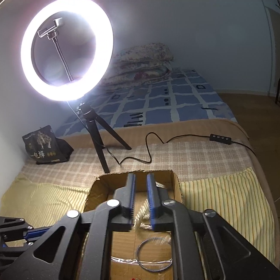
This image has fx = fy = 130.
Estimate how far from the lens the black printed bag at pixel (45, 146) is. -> 17 inches
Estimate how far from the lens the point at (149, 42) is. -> 44 inches
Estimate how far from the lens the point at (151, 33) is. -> 41 inches
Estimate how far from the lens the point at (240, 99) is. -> 45 inches
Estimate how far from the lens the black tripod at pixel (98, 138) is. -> 13 inches
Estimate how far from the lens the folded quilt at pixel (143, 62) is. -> 34 inches
